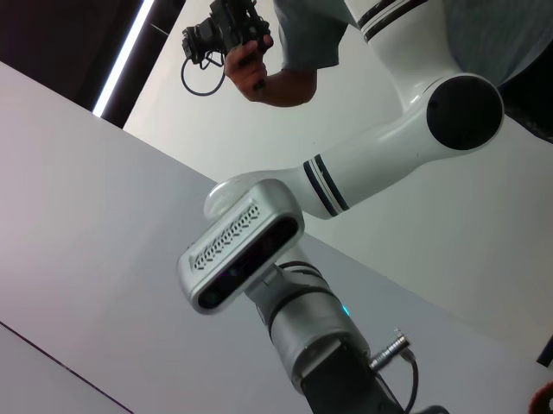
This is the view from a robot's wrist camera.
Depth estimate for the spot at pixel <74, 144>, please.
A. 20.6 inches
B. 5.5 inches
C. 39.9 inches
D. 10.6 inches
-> C
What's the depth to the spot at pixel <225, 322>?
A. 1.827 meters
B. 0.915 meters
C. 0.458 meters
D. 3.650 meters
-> B
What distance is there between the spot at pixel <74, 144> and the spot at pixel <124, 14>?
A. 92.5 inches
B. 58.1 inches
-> A
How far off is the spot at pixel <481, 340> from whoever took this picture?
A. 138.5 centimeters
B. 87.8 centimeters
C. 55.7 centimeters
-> B
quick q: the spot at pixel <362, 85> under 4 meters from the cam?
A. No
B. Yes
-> B
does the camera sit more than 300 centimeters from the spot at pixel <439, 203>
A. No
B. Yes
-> A
